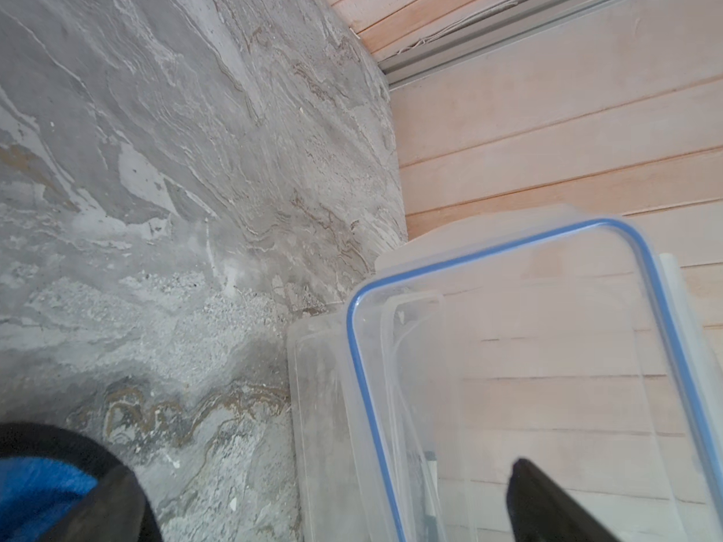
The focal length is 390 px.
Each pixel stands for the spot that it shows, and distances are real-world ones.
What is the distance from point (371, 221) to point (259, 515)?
0.284 m

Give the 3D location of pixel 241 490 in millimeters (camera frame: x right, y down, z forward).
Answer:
(-65, 110, 207)

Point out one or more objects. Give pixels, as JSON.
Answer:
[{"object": "lid", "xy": [531, 355]}]

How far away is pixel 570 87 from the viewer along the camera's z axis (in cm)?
52.4

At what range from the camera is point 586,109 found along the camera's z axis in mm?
520

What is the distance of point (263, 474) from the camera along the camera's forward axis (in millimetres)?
224

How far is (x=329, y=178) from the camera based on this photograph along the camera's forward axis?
34.6cm

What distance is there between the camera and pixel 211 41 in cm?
22.3

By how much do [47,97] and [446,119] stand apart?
0.527 metres

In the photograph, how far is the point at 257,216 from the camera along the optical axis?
24.4 centimetres

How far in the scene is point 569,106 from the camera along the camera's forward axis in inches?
20.72

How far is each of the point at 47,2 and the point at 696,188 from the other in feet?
2.013

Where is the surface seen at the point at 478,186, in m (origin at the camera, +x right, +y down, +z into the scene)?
(0.164, -0.113, 0.572)

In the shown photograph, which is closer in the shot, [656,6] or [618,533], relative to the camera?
[618,533]

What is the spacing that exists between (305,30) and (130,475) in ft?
1.155

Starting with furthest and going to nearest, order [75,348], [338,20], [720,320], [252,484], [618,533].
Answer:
[720,320] → [338,20] → [618,533] → [252,484] → [75,348]

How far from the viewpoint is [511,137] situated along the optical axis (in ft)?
1.814

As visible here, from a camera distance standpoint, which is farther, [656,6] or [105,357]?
[656,6]
